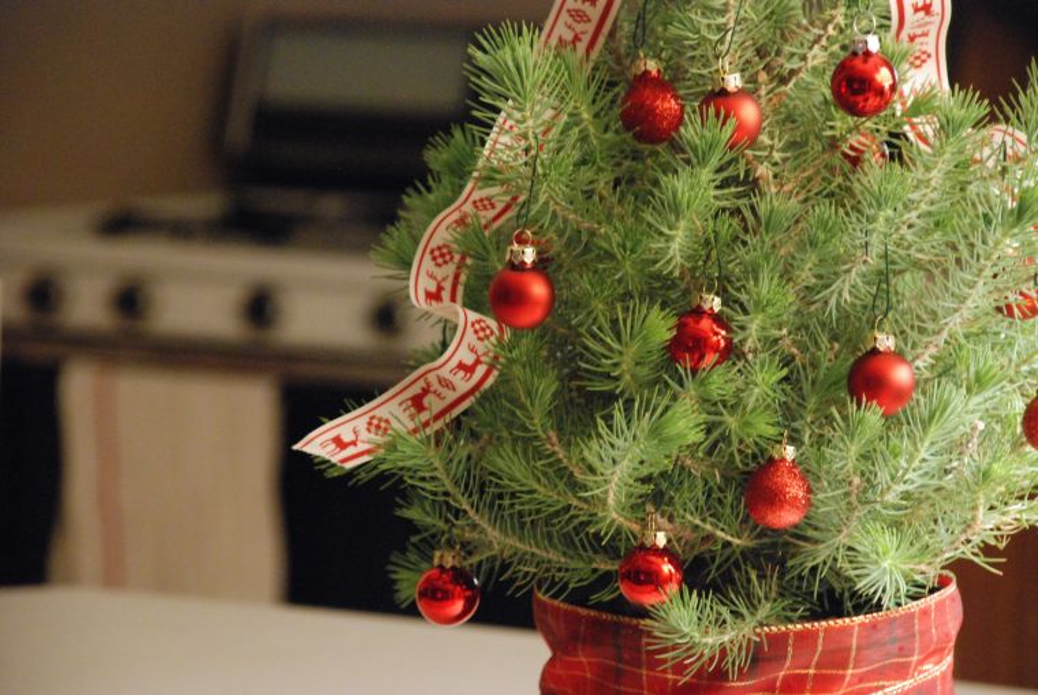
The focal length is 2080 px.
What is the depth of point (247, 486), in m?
3.649
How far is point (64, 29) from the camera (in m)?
4.382
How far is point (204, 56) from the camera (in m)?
4.404
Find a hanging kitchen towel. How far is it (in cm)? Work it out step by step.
Location: (168, 479)
Endpoints: (75, 359), (264, 600)
Apparent span = √((264 − 75)² + (600 − 359)²) = 306 px
Physical span ≈ 54.0 cm
Distance from the camera = focal length × physical span ÷ apparent span = 2080 × 54.0 ÷ 306 = 367.1 cm
